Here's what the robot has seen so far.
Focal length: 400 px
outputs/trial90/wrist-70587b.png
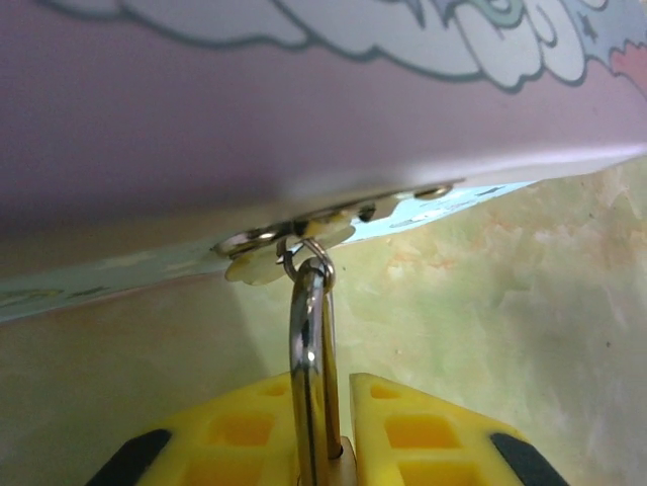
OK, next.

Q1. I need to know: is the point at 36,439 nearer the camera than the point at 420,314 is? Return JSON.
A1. {"value": true}

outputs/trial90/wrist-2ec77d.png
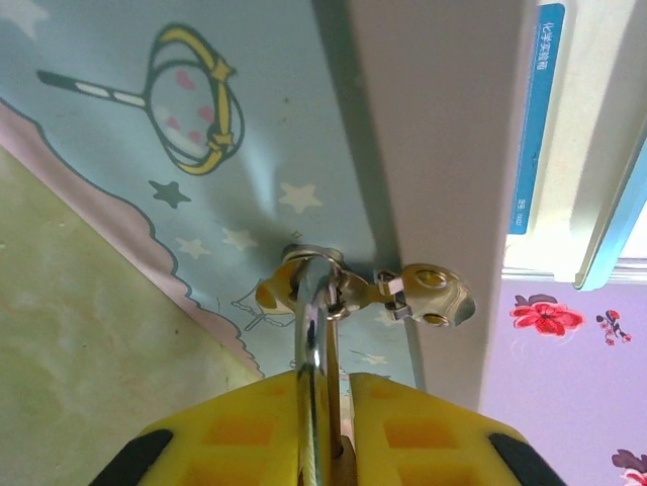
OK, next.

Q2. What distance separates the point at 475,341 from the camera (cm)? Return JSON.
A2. {"value_cm": 9.0}

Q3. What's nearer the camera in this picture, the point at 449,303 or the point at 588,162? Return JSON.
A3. {"value": "point at 449,303"}

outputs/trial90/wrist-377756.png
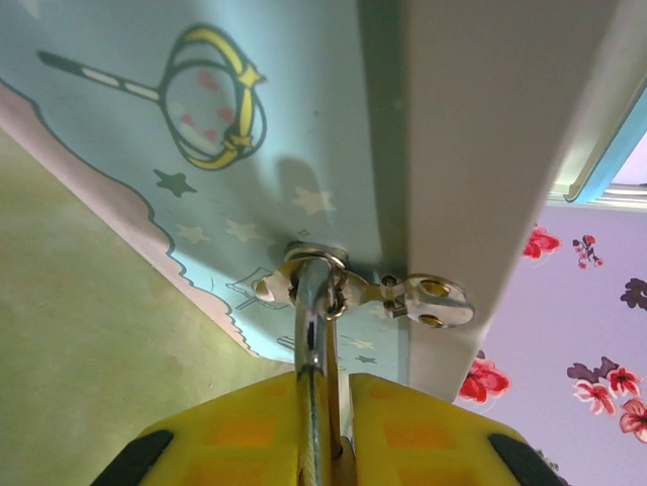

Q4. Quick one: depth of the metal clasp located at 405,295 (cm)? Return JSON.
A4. {"value_cm": 7.6}

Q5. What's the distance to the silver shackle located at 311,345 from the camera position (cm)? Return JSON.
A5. {"value_cm": 7.1}

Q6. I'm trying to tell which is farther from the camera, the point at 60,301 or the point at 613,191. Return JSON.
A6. {"value": "point at 613,191"}

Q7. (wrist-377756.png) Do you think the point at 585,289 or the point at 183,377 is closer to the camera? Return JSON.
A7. {"value": "point at 183,377"}

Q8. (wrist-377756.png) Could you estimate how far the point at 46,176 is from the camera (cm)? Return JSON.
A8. {"value_cm": 6.7}

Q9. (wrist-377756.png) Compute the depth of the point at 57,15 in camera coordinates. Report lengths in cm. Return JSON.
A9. {"value_cm": 4.4}

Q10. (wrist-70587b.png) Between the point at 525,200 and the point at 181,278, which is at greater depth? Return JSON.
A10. {"value": "point at 525,200"}

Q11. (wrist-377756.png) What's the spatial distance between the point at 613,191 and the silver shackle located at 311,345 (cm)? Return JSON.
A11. {"value_cm": 83.7}

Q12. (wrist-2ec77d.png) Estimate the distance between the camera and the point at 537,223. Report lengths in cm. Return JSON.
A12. {"value_cm": 31.4}

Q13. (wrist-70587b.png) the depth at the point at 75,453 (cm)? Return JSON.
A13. {"value_cm": 7.5}

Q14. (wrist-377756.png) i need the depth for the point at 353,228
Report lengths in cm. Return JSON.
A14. {"value_cm": 6.7}

